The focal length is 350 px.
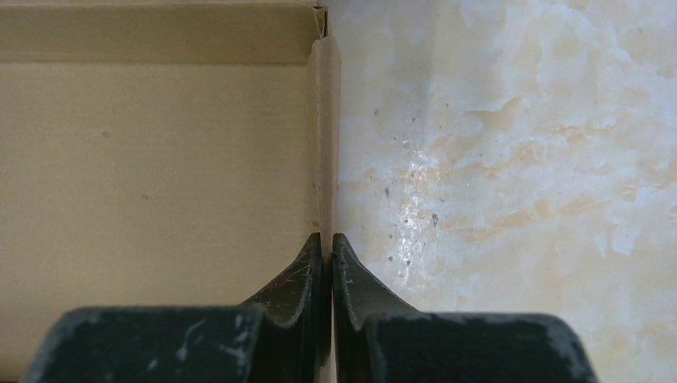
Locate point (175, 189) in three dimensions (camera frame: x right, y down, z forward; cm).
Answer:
(-8.2, -0.2, 17.3)

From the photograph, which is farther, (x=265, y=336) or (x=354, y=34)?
(x=354, y=34)

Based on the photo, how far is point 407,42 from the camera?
16.9 centimetres

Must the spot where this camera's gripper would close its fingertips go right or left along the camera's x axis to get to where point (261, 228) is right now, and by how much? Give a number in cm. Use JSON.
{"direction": "left", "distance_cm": 3.6}

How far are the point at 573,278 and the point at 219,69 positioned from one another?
21.7cm

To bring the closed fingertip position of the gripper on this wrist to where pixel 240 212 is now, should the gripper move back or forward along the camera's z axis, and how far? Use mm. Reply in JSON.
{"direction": "forward", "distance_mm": 26}

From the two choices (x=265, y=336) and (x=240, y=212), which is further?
(x=240, y=212)

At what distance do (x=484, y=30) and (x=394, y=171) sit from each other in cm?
8.2

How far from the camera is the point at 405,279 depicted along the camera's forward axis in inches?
7.48

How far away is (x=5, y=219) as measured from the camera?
0.578 ft

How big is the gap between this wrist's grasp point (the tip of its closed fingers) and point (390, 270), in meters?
0.056

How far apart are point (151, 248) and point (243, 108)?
0.087 metres

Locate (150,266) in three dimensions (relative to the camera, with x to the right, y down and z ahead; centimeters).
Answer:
(-9.9, 3.8, 18.0)

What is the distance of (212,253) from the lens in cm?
17.9

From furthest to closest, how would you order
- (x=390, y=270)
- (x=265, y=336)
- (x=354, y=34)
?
(x=390, y=270), (x=354, y=34), (x=265, y=336)

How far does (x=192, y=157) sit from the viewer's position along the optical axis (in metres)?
0.170

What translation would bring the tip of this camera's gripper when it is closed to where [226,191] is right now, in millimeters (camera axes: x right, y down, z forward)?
(-52, -22, 24)

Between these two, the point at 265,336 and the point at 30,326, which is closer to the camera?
the point at 265,336

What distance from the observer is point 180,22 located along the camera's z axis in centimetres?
14.4

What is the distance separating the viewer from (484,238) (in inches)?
7.32

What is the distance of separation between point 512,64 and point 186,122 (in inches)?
6.45

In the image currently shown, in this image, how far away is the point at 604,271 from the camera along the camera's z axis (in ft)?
0.622

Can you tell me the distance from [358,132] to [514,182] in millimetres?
86

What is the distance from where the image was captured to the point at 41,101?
16.7 cm

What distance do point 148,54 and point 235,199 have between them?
7.8 centimetres

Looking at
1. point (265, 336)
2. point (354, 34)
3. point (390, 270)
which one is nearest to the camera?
point (265, 336)

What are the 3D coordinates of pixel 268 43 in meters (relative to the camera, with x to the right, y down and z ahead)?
(-0.031, -0.067, 0.153)
